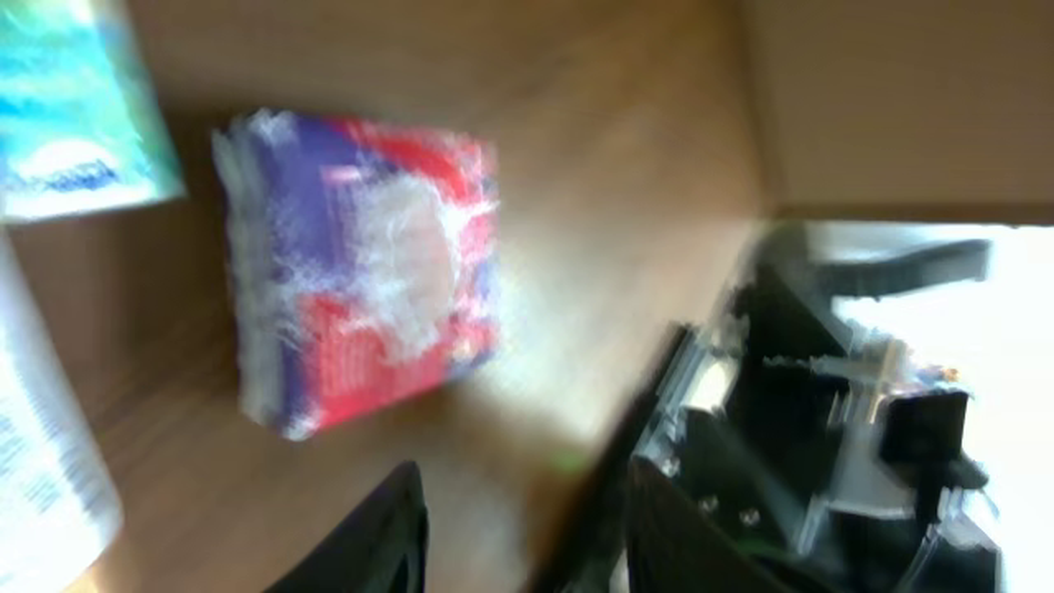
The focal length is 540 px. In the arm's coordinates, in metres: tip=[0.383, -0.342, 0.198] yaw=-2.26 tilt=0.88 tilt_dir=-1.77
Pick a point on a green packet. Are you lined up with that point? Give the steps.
Green packet: pixel (86, 147)
Spot straight below the gripper: (187, 340)
Gap right in the picture ≈ -0.036 m
Gap up in the picture ≈ 0.075 m
Picture right, in the arm's axes = (cos(yaw), sin(yaw)) = (cos(-2.26), sin(-2.26)) = (-0.636, -0.772)
Picture up, in the arm's axes = (-sin(yaw), cos(yaw)) = (0.772, -0.636)
Move = gap right × picture right + gap up × picture up = -0.036 × (-0.636, -0.772) + 0.075 × (0.772, -0.636) = (0.081, -0.020) m
New position = tip + move = (0.383, -0.342) + (0.081, -0.020) = (0.464, -0.362) m
Distance to move = √(0.081² + (-0.020)²) = 0.083 m
Lined up (within 0.02 m)? 0.083 ≥ 0.02, so no
